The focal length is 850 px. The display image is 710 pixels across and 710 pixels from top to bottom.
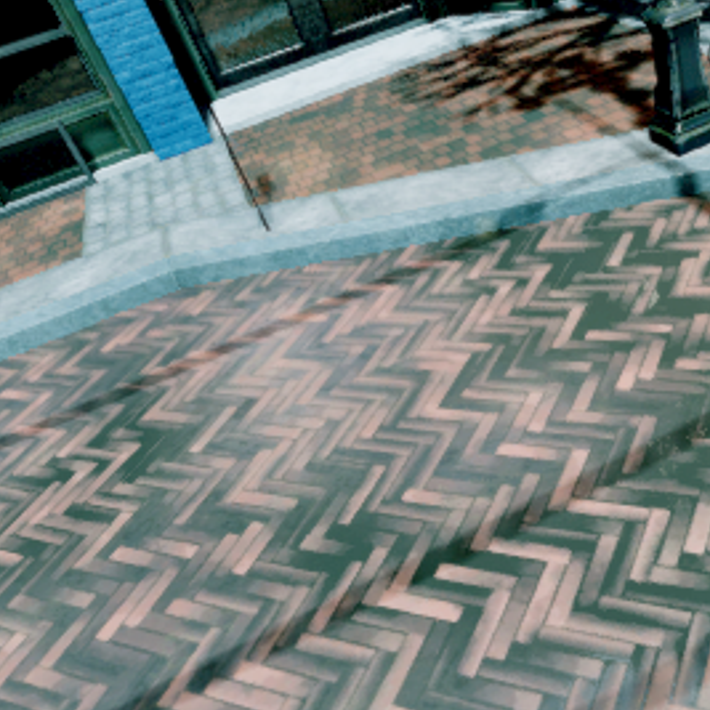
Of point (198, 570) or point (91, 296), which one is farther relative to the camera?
point (91, 296)

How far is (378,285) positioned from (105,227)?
2.94m

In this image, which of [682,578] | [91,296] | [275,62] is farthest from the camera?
[275,62]

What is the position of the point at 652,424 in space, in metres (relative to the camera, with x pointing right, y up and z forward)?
(1.32, -0.31, 3.58)

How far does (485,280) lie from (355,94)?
3930 millimetres

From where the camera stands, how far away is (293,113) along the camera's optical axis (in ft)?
27.6

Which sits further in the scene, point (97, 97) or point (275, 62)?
point (275, 62)

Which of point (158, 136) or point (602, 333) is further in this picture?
point (158, 136)

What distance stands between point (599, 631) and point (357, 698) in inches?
35.2

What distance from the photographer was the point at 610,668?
2.77 meters

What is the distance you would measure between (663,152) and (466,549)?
10.4 ft

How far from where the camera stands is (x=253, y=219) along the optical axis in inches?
258

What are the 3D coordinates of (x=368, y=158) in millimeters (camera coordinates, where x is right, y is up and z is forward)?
(152, 1561, 6870)

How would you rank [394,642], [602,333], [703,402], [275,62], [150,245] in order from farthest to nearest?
[275,62]
[150,245]
[602,333]
[703,402]
[394,642]

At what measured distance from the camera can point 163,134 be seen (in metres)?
8.24

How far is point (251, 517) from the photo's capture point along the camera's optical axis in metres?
4.11

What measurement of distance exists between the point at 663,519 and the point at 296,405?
2.17 meters

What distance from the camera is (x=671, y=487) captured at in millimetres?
3266

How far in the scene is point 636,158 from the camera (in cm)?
532

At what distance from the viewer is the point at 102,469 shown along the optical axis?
4.87m

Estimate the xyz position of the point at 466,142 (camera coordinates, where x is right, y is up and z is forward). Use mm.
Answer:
(886, 1639, 6505)

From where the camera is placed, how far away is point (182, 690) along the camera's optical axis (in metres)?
3.45

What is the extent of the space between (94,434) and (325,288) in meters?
1.59
